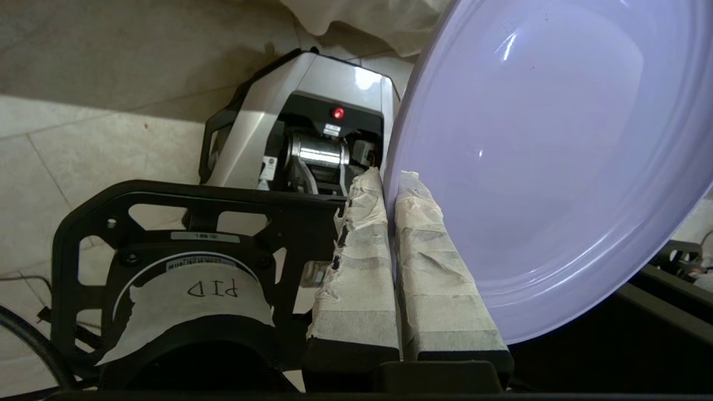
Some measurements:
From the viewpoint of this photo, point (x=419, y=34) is 733 millimetres away.
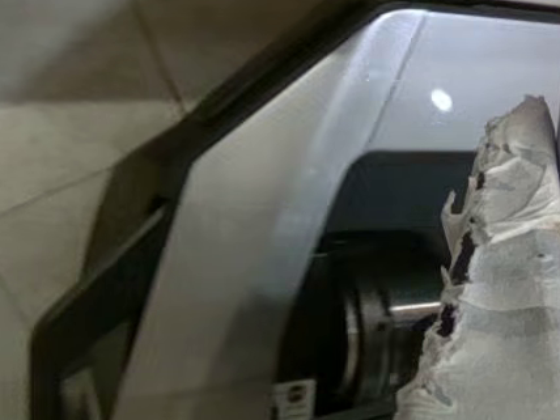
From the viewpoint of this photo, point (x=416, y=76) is 512 millimetres away.
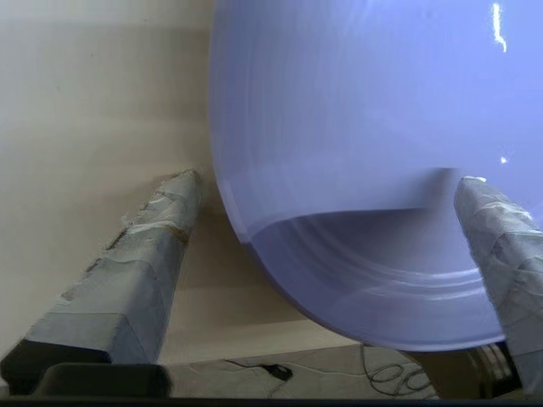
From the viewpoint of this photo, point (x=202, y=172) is 126 millimetres away.
